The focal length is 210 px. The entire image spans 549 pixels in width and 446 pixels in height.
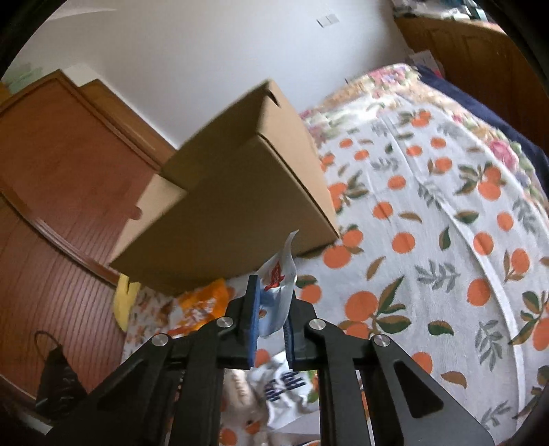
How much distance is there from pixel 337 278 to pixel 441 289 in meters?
0.090

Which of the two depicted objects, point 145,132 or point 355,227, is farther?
point 145,132

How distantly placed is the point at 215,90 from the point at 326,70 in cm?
99.0

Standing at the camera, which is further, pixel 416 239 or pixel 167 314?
pixel 167 314

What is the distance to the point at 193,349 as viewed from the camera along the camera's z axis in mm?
61

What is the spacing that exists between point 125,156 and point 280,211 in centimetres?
114.7

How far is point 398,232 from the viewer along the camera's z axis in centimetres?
15.8

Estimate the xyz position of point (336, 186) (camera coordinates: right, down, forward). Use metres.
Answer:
(0.078, -0.048, 0.236)

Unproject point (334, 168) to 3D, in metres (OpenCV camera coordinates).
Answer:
(0.083, -0.075, 0.255)

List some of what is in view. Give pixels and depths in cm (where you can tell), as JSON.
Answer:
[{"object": "box", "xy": [240, 206], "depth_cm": 15.6}, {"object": "wooden wardrobe", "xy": [51, 171]}, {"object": "orange-print tablecloth", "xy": [429, 240], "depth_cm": 13.4}]

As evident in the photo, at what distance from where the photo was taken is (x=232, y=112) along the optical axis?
1.005 feet

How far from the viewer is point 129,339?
0.341 metres

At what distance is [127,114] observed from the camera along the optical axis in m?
1.512

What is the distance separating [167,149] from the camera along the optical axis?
6.180 ft

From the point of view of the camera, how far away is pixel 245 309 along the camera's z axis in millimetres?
87

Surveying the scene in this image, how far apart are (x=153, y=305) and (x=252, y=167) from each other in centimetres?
35.8

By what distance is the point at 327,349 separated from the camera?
0.062 m
